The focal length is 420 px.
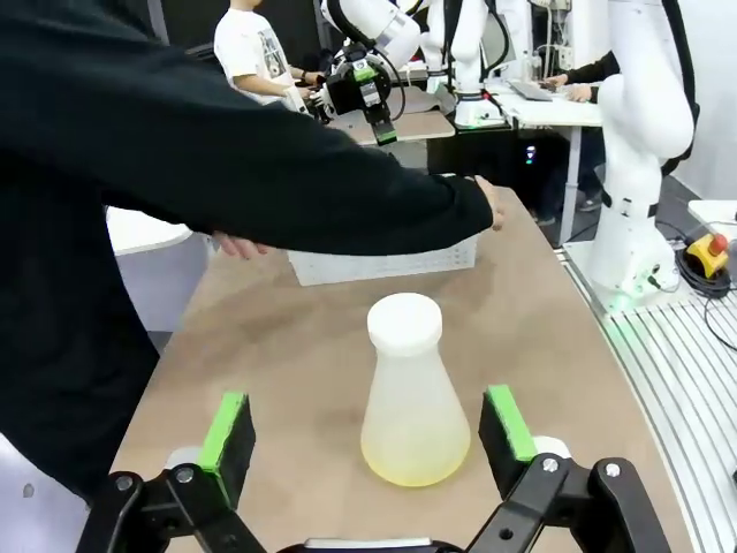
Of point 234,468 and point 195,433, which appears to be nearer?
point 234,468

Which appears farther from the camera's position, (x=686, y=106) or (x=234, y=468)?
(x=686, y=106)

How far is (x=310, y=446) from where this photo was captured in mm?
397

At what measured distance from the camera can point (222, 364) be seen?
0.508m

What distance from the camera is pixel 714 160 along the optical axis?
82.62 inches

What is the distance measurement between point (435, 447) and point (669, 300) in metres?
0.647

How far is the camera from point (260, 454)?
0.393 metres

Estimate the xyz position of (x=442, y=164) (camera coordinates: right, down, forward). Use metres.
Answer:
(0.384, -0.604, 2.027)

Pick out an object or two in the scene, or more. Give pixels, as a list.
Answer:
- yellow band (416,459)

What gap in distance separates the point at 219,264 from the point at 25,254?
415mm

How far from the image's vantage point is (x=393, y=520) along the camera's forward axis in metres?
0.323

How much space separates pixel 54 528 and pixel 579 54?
17.639 feet

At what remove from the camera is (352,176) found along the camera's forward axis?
14.44 inches

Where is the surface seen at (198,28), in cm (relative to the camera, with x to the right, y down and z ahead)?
(-171.1, -259.9, 344.3)

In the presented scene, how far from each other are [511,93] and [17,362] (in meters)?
2.344

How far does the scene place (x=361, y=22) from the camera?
1.822 feet

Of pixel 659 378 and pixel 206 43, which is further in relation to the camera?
pixel 206 43

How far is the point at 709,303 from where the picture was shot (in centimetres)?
64.4
